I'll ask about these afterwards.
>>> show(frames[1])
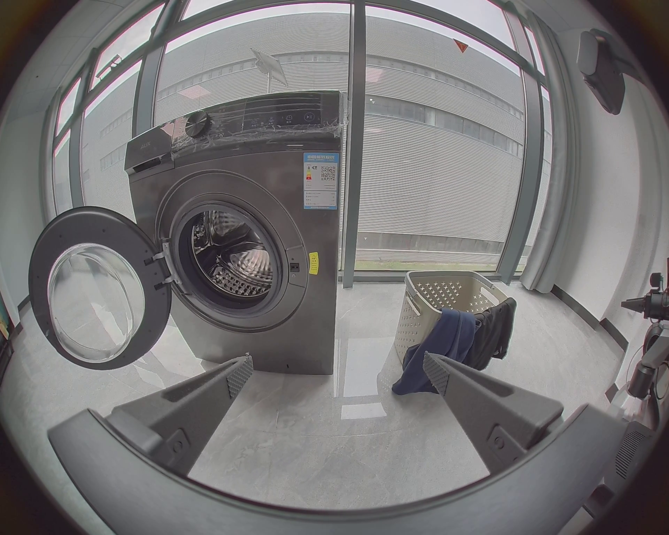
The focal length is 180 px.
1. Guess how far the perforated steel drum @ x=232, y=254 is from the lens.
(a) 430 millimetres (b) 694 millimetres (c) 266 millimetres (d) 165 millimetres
(b) 694 millimetres
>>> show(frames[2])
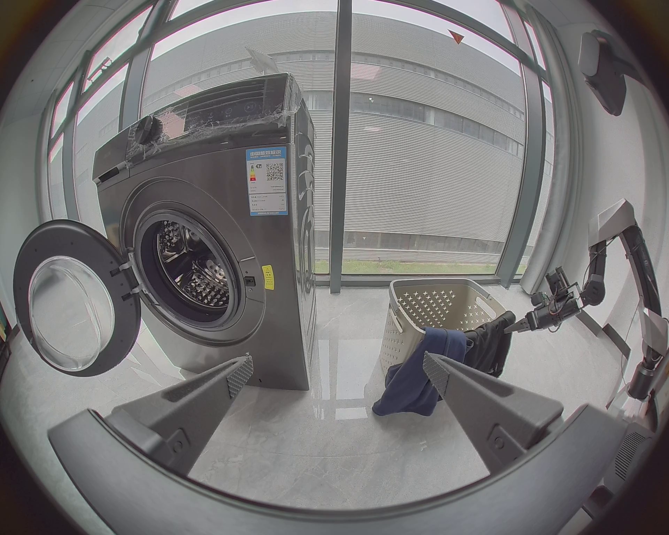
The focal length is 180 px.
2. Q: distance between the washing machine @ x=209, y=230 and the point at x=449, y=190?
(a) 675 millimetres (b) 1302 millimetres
(b) 1302 millimetres
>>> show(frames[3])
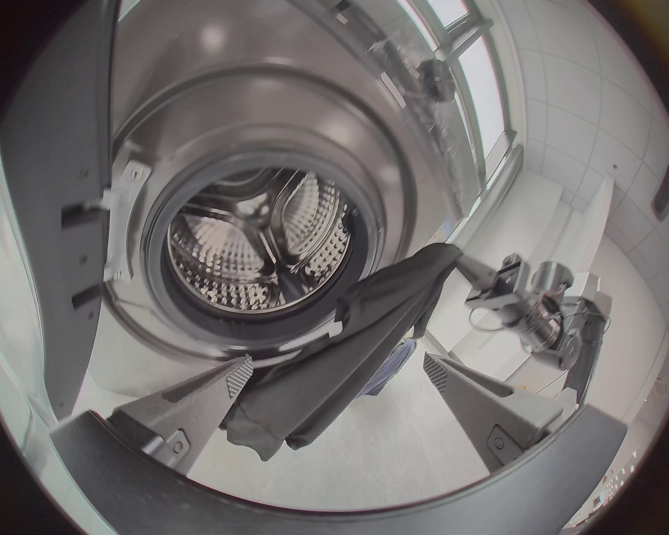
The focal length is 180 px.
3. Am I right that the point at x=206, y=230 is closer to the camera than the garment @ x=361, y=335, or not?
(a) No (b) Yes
(a) No
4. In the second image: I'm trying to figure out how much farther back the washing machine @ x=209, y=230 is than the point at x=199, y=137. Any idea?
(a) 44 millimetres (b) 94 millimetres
(b) 94 millimetres
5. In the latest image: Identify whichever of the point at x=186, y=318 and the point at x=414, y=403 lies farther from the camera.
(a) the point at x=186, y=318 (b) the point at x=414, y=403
(b) the point at x=414, y=403
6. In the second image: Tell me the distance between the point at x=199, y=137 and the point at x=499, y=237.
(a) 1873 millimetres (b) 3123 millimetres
(a) 1873 millimetres
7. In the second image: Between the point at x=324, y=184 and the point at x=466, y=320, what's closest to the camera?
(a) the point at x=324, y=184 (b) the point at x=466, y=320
(b) the point at x=466, y=320
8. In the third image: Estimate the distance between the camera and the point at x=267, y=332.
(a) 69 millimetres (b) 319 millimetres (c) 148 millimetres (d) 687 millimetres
(b) 319 millimetres
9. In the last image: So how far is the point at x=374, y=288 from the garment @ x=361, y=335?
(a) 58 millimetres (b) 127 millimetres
(a) 58 millimetres
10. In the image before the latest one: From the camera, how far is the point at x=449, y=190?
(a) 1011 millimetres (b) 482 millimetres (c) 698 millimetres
(a) 1011 millimetres
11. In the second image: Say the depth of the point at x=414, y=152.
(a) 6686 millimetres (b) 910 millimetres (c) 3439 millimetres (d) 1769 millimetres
(b) 910 millimetres
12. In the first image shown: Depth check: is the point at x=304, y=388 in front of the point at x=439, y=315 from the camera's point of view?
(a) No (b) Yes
(a) No
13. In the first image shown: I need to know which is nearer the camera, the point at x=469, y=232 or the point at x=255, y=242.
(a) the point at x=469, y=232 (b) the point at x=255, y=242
(b) the point at x=255, y=242
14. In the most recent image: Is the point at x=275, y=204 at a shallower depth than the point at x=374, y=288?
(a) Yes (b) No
(b) No
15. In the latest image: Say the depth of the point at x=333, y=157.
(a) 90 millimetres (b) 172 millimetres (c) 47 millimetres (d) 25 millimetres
(b) 172 millimetres
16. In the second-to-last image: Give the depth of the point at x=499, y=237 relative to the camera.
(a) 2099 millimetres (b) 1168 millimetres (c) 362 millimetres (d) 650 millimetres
(b) 1168 millimetres
